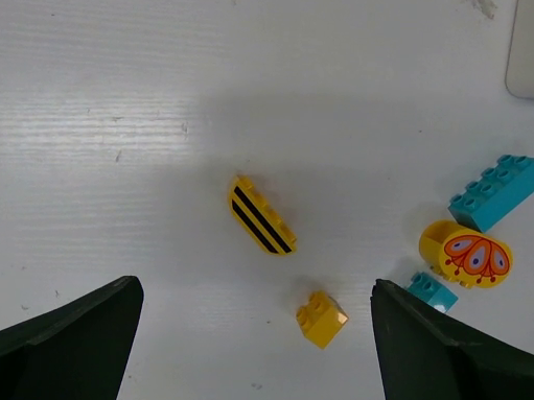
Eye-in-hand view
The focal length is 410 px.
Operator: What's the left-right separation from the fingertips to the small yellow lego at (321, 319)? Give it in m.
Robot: Maybe 0.046 metres right.
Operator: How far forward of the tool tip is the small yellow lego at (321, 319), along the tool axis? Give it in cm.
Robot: 6.6 centimetres more.
